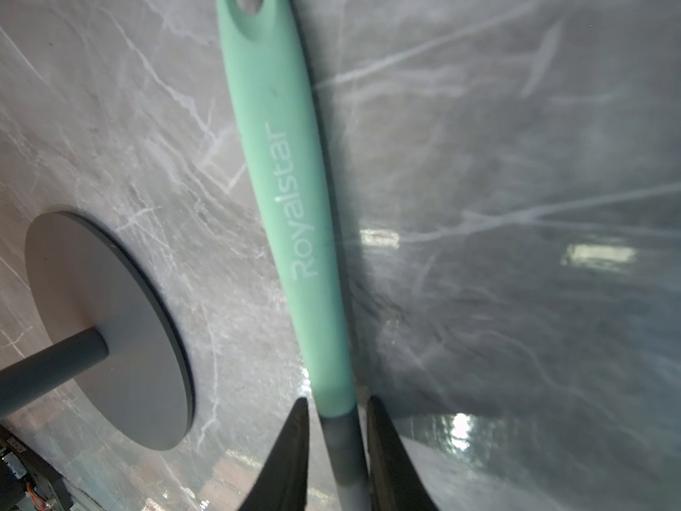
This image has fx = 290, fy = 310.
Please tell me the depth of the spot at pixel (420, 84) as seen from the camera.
6.2 centimetres.
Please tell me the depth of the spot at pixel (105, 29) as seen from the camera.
9.7 centimetres.
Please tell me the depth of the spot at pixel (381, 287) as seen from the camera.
8.2 centimetres.
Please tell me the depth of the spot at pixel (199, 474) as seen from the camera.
17.3 centimetres.
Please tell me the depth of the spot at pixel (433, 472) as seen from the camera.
9.6 centimetres.
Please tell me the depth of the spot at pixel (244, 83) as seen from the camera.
6.3 centimetres.
